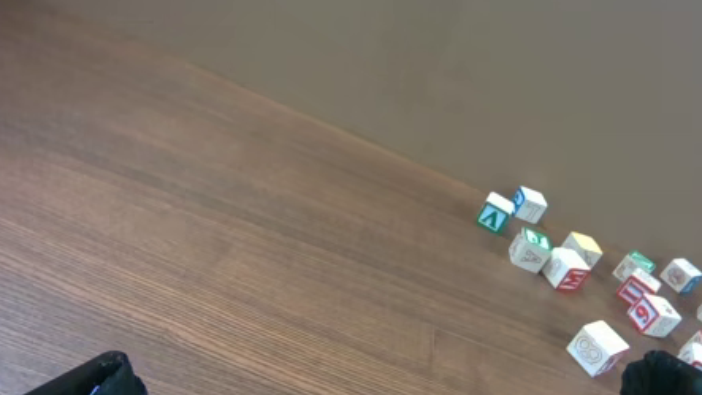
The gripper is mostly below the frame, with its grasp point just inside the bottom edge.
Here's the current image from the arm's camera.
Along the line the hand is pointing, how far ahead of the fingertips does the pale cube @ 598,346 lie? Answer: Approx. 25.4 cm.
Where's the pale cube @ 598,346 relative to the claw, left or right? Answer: Right, no doubt.
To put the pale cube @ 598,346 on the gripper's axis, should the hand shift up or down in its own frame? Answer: Move down.
